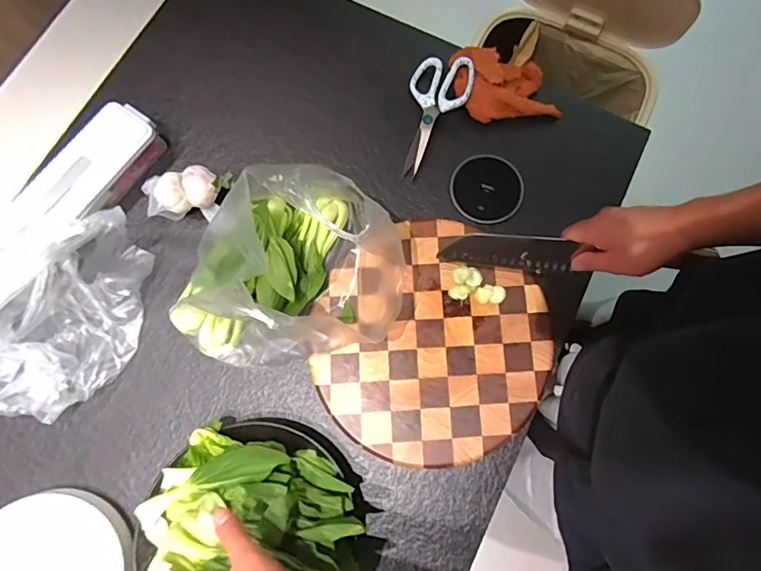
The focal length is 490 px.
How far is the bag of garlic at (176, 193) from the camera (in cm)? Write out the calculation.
Edges: (141, 188), (220, 188)
Actual size: about 11.2 cm
Apparent size = 220 - 141 = 79 px
Depth = focal length * actual size / apparent size = 490 * 11.2 / 79 = 69.5 cm
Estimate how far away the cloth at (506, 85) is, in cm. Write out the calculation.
Edges: (452, 56), (560, 115)
Actual size: about 19.0 cm
Apparent size = sqrt((560 - 452)^2 + (115 - 56)^2) = 123 px
Depth = focal length * actual size / apparent size = 490 * 19.0 / 123 = 75.7 cm
